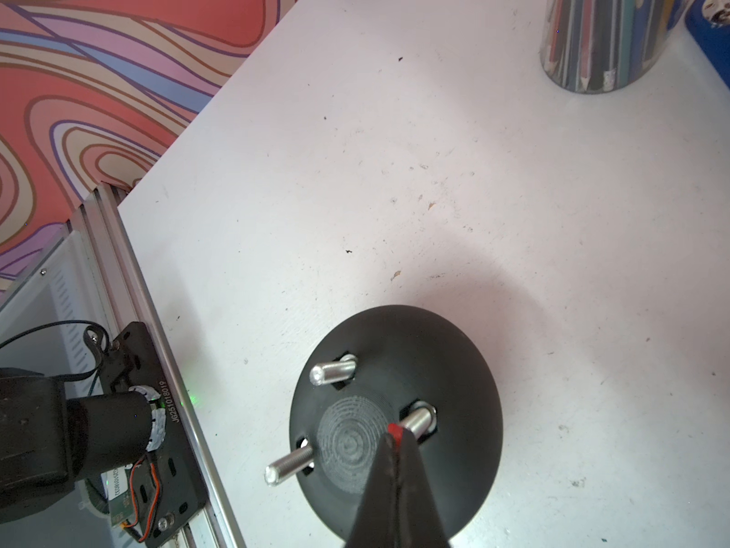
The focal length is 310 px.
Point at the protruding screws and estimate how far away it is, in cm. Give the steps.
Position in the image: (290, 462)
Opposite edges: (265, 479), (314, 450)
Size in the image = sqrt((314 - 265)^2 + (479 - 450)^2) = 57 px
Real size: about 2.2 cm
Depth = focal length * real size / size in the image = 310 * 2.2 / 57 = 12.0 cm
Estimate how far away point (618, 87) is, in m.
0.235
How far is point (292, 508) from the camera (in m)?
0.252
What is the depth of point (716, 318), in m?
0.195
